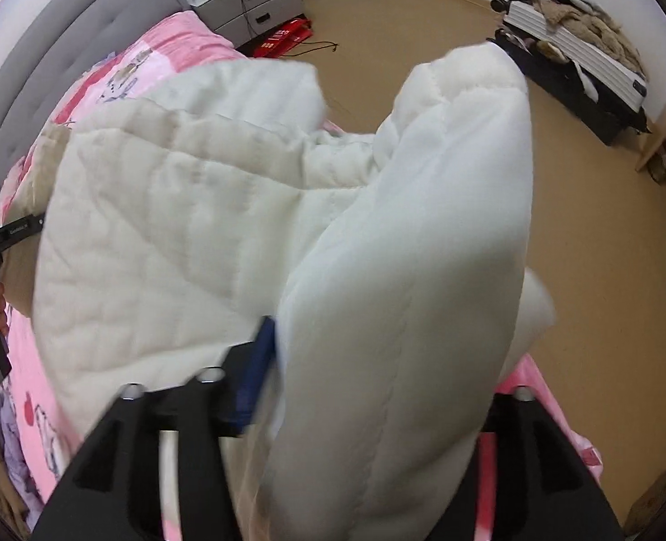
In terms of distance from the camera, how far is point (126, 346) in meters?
0.106

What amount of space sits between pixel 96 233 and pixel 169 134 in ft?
0.194

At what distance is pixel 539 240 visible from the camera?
0.574 metres

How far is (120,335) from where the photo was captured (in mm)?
105

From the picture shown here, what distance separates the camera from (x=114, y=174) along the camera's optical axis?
0.302 feet

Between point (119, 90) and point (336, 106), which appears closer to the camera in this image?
point (119, 90)

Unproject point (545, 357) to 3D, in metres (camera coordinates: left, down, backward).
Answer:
(-0.522, 0.221, -0.510)

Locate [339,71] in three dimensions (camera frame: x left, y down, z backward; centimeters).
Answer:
(-3.0, -78.4, -89.6)

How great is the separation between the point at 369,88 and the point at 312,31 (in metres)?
0.670

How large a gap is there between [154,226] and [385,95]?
3.094ft

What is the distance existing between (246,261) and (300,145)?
0.170ft

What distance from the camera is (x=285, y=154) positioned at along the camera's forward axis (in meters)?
0.100

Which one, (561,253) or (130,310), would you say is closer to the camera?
(130,310)

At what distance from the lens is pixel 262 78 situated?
12.2 cm

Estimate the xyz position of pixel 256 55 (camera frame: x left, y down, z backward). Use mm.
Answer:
(365, -1022, -992)

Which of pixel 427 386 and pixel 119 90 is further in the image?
pixel 119 90

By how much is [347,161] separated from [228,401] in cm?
9.4

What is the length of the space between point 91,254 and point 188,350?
6.9 centimetres

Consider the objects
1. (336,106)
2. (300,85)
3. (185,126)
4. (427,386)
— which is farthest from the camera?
(336,106)

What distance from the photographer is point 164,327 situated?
111 millimetres

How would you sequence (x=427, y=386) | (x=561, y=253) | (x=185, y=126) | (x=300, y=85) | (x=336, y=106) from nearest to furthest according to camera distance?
(x=427, y=386) < (x=185, y=126) < (x=300, y=85) < (x=561, y=253) < (x=336, y=106)

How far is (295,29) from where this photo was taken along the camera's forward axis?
970 mm

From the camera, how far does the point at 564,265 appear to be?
539mm
